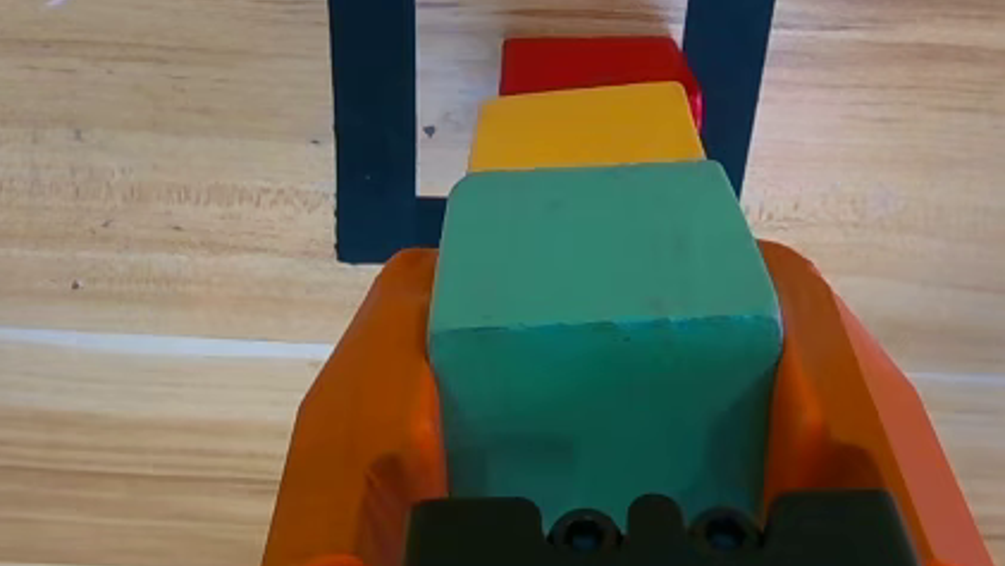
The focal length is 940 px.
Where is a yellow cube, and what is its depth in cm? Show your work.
Pixel: (626, 122)
Endpoints: (476, 133), (690, 120)
Size in the image = sqrt((690 - 476)^2 + (133 - 120)^2) = 214 px
True size: about 3.6 cm
Depth = focal length * true size / size in the image = 940 * 3.6 / 214 = 15.8 cm
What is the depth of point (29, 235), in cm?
24.3
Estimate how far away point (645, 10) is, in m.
0.215
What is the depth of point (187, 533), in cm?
29.3
